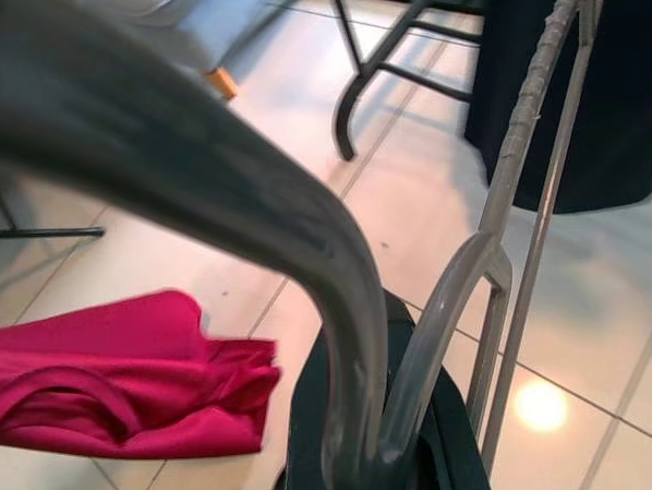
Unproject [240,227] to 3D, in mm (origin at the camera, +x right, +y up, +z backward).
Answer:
(-11, 2, -57)

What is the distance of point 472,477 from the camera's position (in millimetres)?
64

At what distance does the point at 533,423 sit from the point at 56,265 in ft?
3.449

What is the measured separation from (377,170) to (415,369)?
81.0 cm

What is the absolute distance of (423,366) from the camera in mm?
68

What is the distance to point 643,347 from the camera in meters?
0.602

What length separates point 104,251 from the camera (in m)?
1.031

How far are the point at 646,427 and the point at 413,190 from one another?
0.482m

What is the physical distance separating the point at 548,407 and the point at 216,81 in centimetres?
96.4

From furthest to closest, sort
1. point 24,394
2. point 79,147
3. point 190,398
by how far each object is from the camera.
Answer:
point 190,398 > point 24,394 > point 79,147

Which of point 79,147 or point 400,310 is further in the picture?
point 400,310

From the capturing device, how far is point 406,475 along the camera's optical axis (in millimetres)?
65

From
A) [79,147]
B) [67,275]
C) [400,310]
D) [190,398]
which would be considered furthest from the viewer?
[67,275]

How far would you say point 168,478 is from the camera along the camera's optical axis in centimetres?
79.8

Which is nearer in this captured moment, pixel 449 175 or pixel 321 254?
pixel 321 254

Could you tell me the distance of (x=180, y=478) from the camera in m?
0.794

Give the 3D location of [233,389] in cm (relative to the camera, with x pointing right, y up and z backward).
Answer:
(-14.5, -22.8, -70.7)

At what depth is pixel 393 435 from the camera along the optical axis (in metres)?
0.064

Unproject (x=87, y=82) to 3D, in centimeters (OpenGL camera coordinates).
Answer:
(-2.3, 1.6, -4.3)

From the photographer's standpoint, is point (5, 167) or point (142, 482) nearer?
point (5, 167)

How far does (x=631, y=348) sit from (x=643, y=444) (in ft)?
0.406

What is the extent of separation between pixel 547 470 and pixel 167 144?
2.317ft

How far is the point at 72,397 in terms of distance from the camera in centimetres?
46.8
